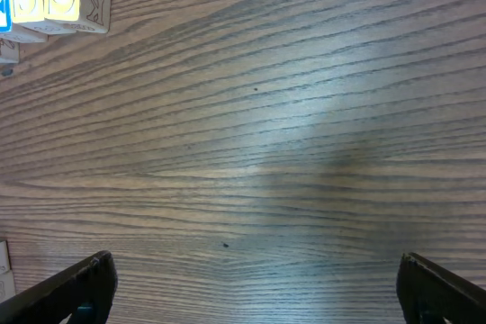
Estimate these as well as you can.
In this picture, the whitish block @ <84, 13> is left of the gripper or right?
left
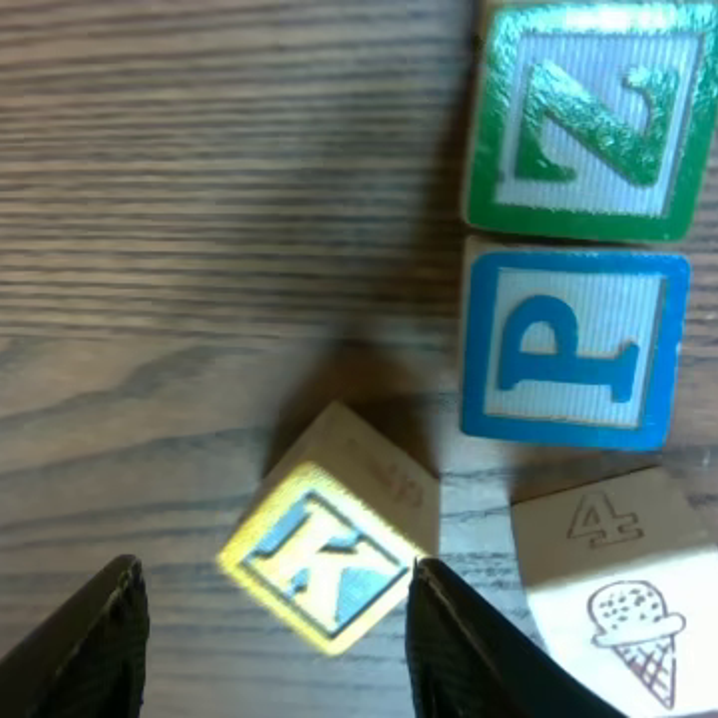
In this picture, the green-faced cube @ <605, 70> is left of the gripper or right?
right
